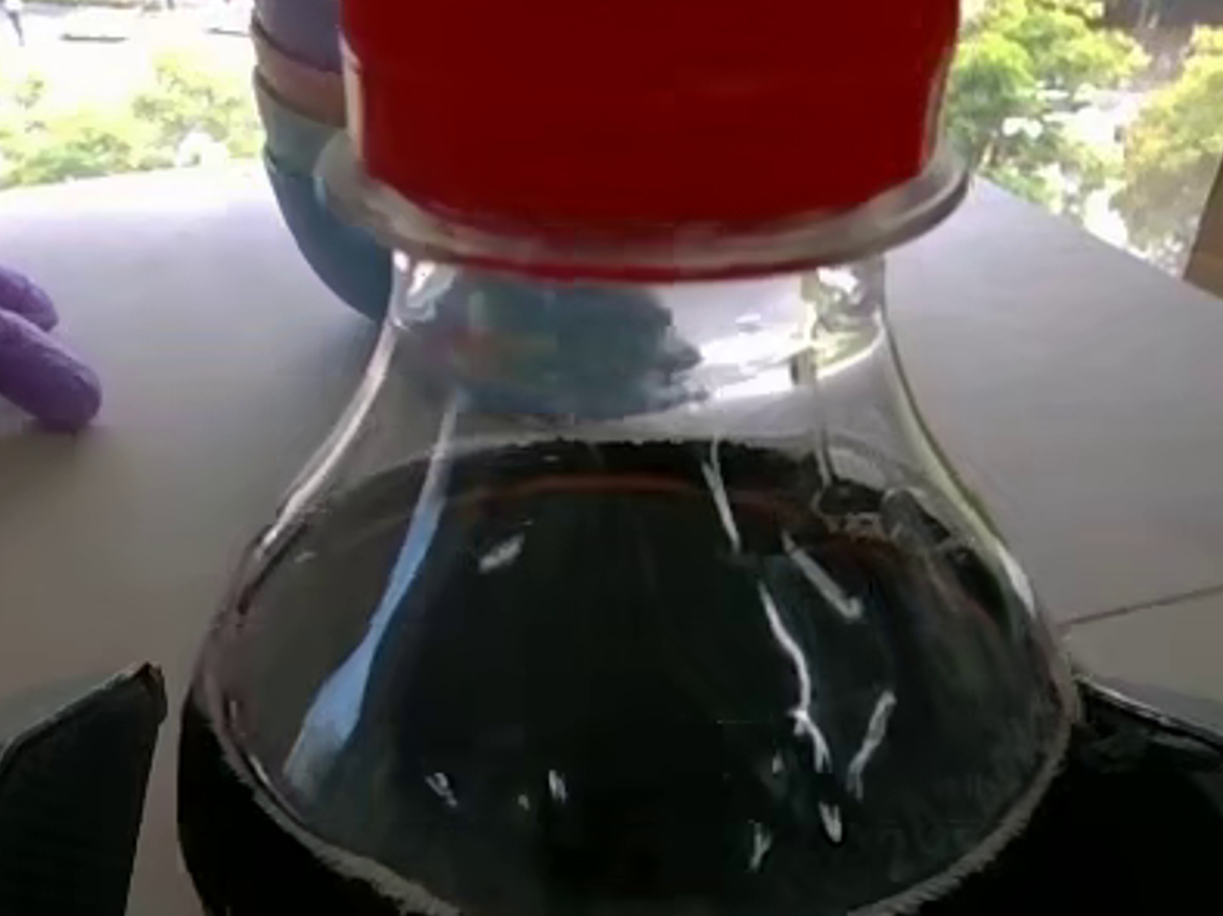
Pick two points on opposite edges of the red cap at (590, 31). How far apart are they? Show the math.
Actual span ≈ 3.1 cm
Opposite edges: (346, 31), (954, 31)
Span in pixels = 954 - 346 = 608 px
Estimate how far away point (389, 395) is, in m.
0.082
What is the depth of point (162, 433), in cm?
39.1
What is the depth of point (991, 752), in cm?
7.4
